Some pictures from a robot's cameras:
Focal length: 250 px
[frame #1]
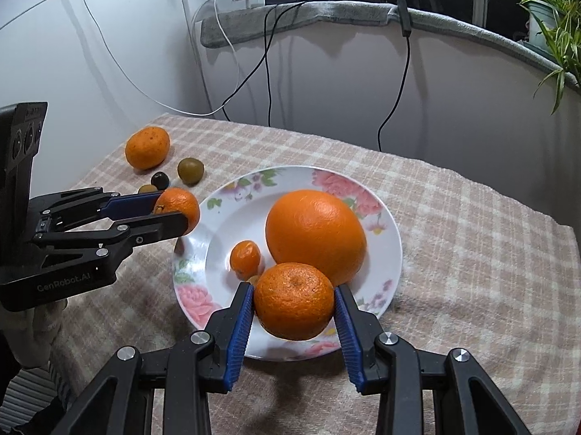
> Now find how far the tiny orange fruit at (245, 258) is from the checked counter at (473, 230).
It's about 22.8 cm.
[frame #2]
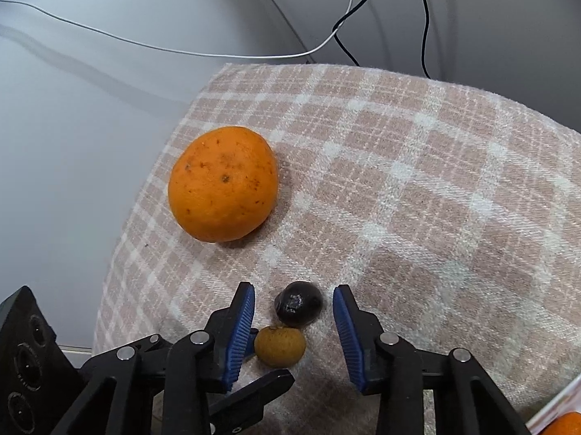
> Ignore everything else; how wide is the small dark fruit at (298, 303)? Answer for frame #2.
roughly 2.5 cm
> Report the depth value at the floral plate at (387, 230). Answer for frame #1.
About 18.8 cm.
